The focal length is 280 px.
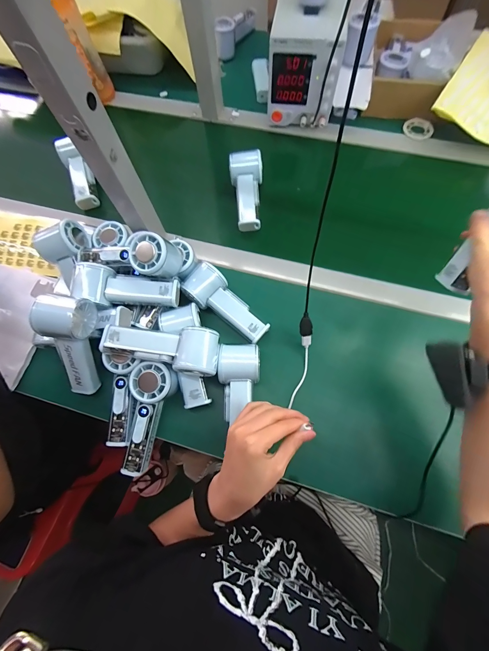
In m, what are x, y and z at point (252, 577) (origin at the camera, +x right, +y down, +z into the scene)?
(0.008, 0.247, 0.277)

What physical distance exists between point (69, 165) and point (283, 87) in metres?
0.454

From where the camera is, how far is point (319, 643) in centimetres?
22.7

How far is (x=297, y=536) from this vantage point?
1.447ft

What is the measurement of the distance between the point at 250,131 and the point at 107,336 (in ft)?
1.894

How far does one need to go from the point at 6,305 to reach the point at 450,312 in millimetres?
740

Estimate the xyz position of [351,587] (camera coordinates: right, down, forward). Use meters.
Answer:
(0.158, 0.390, 0.421)

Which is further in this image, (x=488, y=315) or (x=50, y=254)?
(x=50, y=254)

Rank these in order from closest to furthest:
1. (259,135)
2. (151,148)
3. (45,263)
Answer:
(45,263)
(259,135)
(151,148)

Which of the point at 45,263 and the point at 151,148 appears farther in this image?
the point at 151,148

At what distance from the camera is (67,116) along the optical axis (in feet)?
0.977

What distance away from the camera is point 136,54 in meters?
0.630

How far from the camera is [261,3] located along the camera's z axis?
79.0 cm

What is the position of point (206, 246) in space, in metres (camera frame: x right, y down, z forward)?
(-0.065, -0.135, 0.482)

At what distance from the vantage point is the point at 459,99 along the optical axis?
0.514 m

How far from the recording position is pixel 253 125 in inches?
25.16

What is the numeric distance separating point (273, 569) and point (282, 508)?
128mm

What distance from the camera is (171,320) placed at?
424 millimetres

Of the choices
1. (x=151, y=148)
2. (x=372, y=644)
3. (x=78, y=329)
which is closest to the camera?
(x=372, y=644)

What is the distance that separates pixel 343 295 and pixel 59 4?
72.8cm

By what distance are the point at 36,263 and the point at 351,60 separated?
0.729m

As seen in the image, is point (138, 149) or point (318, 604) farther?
point (138, 149)

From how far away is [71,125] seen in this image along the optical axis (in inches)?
12.04
